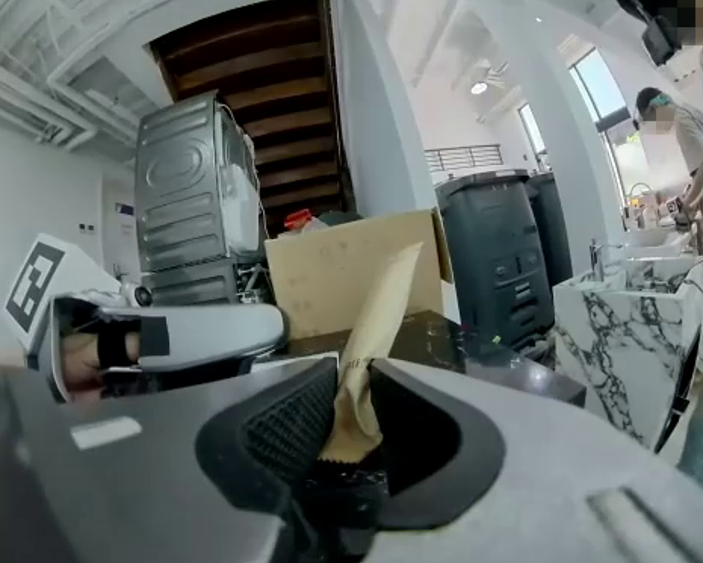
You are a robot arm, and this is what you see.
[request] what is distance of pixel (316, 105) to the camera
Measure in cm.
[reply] 156.5 cm
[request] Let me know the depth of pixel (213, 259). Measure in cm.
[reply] 87.2 cm
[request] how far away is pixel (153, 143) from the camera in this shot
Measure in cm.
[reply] 77.9 cm
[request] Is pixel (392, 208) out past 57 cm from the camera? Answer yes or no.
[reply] yes
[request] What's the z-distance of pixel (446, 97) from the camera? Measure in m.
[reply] 4.732 m
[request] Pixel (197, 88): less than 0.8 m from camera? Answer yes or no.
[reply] no
